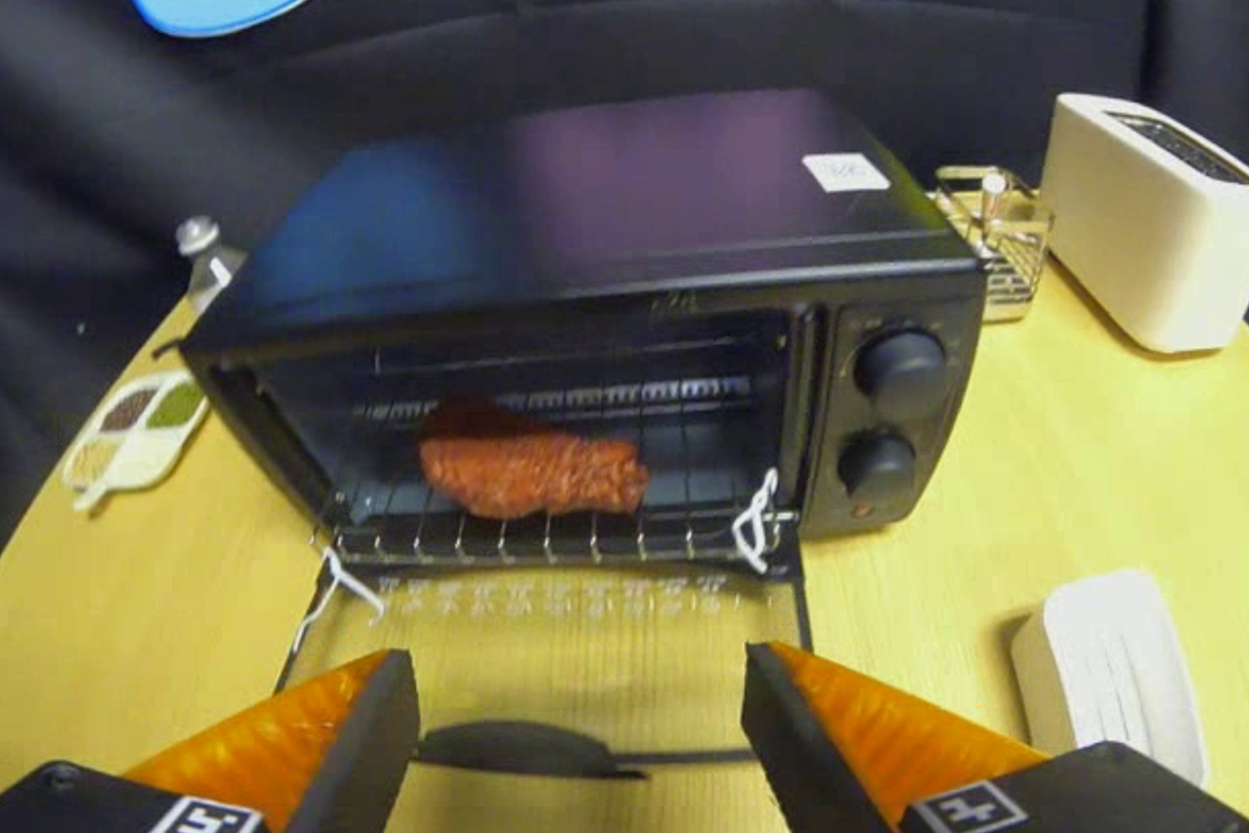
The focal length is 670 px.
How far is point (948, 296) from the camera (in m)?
0.208
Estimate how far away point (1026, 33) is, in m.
0.568
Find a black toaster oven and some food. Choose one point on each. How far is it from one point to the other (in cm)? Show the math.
Black toaster oven: pixel (673, 273), depth ≈ 22.7 cm
Food: pixel (509, 462), depth ≈ 30.6 cm
Gap across the image ≈ 10.5 cm
Depth gap = 30.6 − 22.7 = 7.9 cm
Straight-line distance = √(gap across the image² + depth gap²) = √(10.5² + 7.9²) = 13.1 cm
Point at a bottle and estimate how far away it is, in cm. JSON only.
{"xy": [216, 257], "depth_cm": 41.1}
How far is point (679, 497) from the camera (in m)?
0.333
